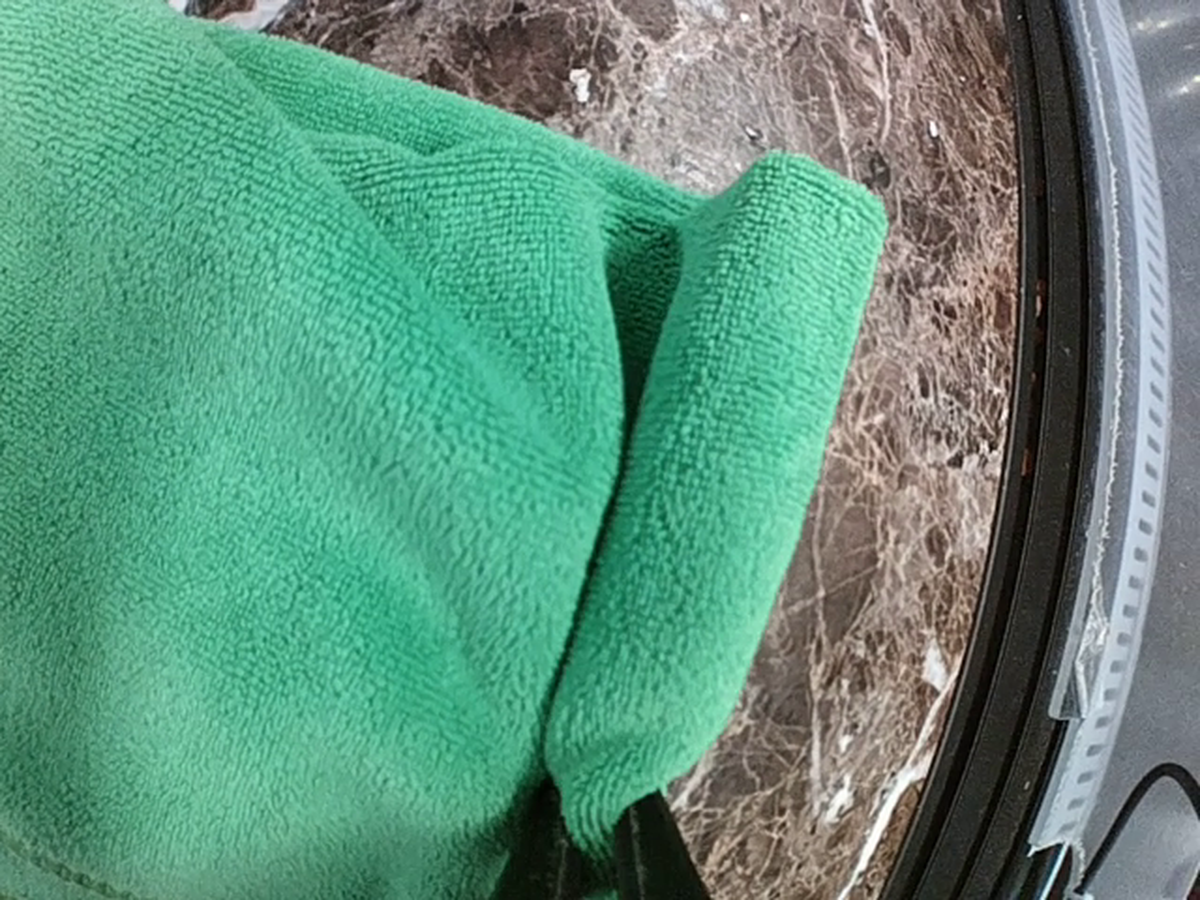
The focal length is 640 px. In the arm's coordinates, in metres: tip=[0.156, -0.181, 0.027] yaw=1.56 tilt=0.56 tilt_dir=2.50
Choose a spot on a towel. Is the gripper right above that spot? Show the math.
Towel: pixel (415, 417)
Where the gripper would land: (565, 750)
Offset right in the picture: about -0.026 m
Offset up in the picture: about 0.059 m
Picture right, in the arm's axes = (cos(yaw), sin(yaw)) = (cos(1.56), sin(1.56)) = (0.011, 1.000)
Picture up, in the arm's axes = (-sin(yaw), cos(yaw)) = (-1.000, 0.011)
Move = offset right * picture right + offset up * picture up = -0.026 * (0.011, 1.000) + 0.059 * (-1.000, 0.011) = (-0.059, -0.025) m
New position = tip + move = (0.156, -0.181) + (-0.059, -0.025) = (0.097, -0.206) m
Distance to move = sqrt((-0.059)^2 + (-0.025)^2) = 0.064 m
Lined up (within 0.02 m)? 0.064 >= 0.02, so no
